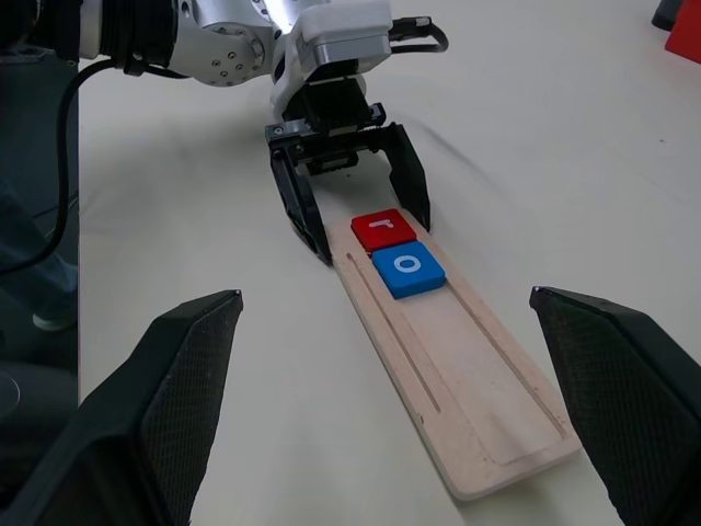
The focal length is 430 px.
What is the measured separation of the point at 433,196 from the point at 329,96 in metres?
0.095

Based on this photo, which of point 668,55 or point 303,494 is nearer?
point 303,494

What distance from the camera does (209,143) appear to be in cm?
33.5

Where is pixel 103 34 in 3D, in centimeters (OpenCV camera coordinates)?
(-15.1, -14.3, 26.7)

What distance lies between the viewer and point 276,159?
0.268 m

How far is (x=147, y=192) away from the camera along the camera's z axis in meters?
0.299

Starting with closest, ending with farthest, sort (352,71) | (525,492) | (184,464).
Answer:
(184,464) < (525,492) < (352,71)

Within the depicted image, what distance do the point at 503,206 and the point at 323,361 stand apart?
0.537 feet

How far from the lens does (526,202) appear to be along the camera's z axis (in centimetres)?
29.1

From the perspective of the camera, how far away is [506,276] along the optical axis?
0.243 metres

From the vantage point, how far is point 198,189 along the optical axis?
0.301 meters

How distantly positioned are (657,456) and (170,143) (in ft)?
1.153

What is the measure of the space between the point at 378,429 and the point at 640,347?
135 mm

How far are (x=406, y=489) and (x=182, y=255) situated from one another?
0.178 metres

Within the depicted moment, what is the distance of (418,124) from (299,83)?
143 millimetres

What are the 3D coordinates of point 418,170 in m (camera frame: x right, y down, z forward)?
(0.047, -0.059, 0.276)

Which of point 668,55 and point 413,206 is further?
point 668,55

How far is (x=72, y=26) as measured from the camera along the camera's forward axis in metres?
0.257

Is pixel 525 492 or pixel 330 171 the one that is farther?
pixel 330 171

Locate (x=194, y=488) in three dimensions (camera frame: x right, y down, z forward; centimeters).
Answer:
(-2.5, 3.8, 7.2)

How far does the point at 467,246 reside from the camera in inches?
10.24

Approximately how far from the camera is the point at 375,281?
0.784ft

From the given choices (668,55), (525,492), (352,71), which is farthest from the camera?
(668,55)
